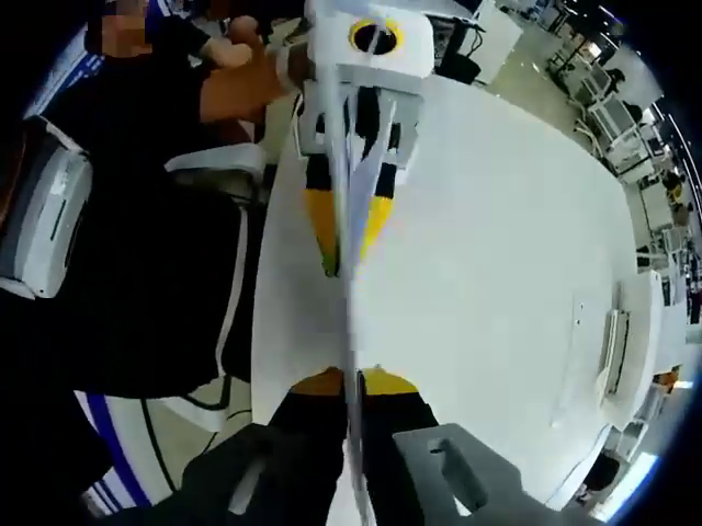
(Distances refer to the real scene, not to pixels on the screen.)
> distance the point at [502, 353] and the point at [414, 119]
Approximately 33.6 cm.
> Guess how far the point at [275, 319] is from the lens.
27.8 cm or so.
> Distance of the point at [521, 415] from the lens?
Maybe 26.5 cm.
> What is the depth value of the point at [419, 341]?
28.0 cm or so.
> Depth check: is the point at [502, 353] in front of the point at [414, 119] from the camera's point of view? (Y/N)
N.
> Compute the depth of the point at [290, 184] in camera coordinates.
30.3 cm or so.
